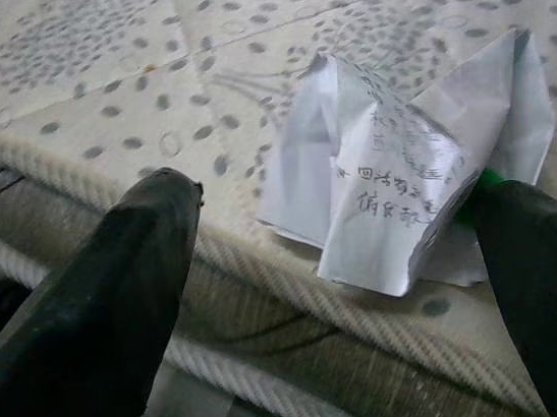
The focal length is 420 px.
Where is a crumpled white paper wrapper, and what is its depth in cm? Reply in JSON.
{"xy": [406, 189], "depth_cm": 10.4}
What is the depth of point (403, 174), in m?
0.10
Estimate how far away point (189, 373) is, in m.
0.18
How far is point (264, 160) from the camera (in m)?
0.15
